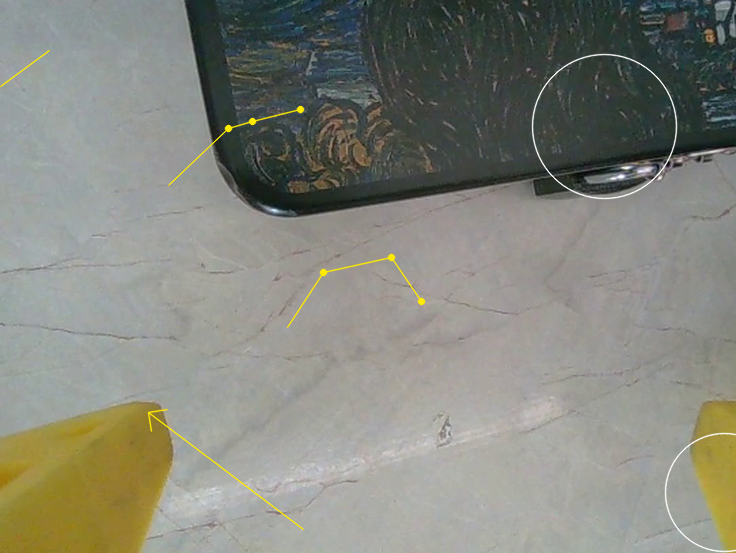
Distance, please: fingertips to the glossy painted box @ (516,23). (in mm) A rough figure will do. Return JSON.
{"estimate_mm": 86}
